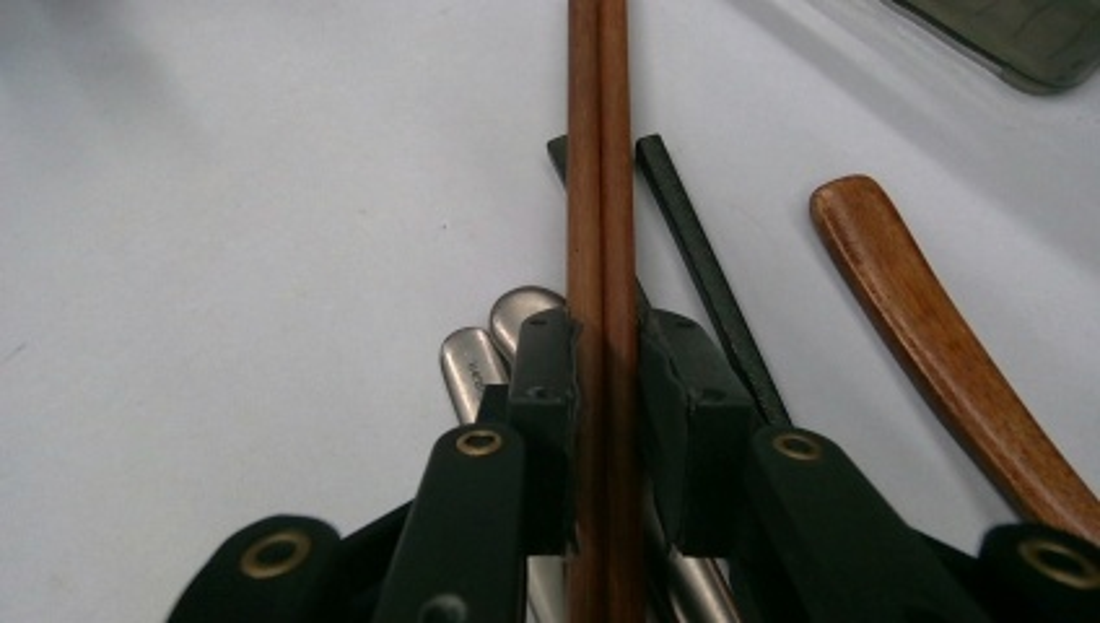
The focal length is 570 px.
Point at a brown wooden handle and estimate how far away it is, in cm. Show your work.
Position in the image: (872, 247)
Edges: (922, 390), (982, 349)
Span in the image = sqrt((982 - 922)^2 + (390 - 349)^2) = 73 px
Actual span: about 1.4 cm
Depth = focal length * actual span / span in the image = 570 * 1.4 / 73 = 10.9 cm
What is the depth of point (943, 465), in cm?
10.6
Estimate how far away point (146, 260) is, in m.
0.142
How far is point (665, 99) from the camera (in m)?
0.145
